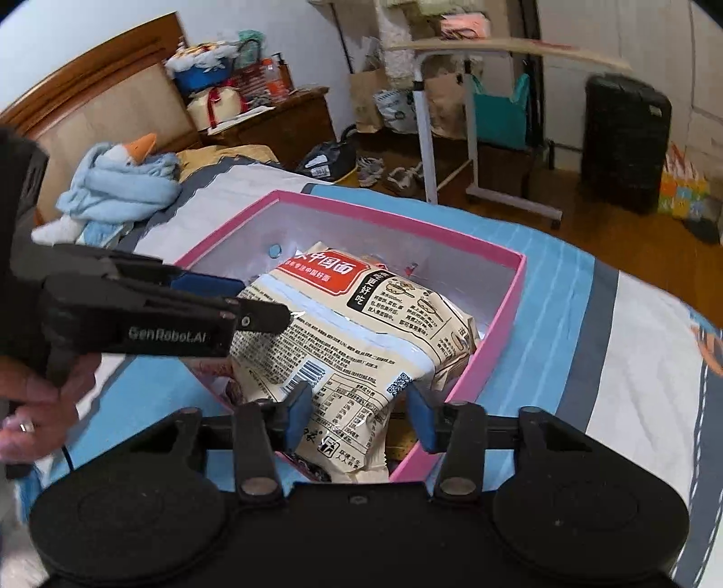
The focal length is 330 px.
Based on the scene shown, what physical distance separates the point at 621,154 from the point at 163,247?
4.909 ft

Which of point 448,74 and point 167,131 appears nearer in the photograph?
point 167,131

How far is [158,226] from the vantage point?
68.5 cm

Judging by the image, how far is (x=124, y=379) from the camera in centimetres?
39.4

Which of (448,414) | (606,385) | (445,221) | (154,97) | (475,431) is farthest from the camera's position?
(154,97)

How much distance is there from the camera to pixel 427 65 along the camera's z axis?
108.7 centimetres

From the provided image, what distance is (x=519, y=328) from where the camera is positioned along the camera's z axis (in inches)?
11.95

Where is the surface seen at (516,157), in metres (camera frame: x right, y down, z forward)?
(0.710, -0.704, 1.276)

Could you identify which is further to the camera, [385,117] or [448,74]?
[385,117]

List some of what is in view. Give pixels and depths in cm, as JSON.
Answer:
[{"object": "blue goose plush", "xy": [118, 181], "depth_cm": 63.9}]

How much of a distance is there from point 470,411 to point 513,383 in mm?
208

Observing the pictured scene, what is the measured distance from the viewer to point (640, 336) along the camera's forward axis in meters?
0.252

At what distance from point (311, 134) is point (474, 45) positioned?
0.712 metres

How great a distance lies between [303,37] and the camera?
1.183 meters

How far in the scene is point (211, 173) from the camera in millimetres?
799

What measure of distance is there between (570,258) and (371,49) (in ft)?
5.153

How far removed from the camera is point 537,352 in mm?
281

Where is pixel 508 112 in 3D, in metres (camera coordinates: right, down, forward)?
(0.575, -0.772, 1.029)
